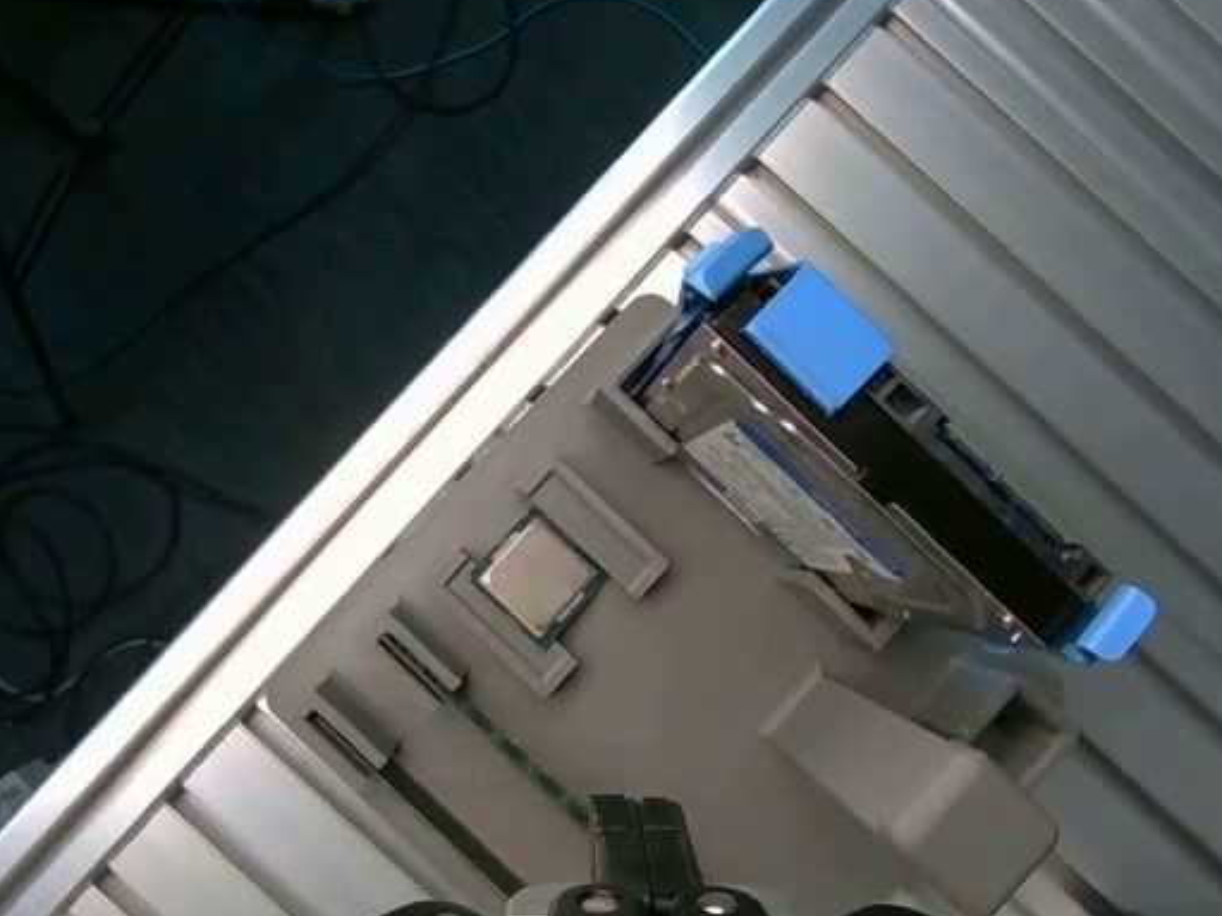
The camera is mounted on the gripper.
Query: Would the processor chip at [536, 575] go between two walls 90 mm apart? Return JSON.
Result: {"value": true}
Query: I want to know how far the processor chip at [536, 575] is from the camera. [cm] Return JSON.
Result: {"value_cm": 33.6}
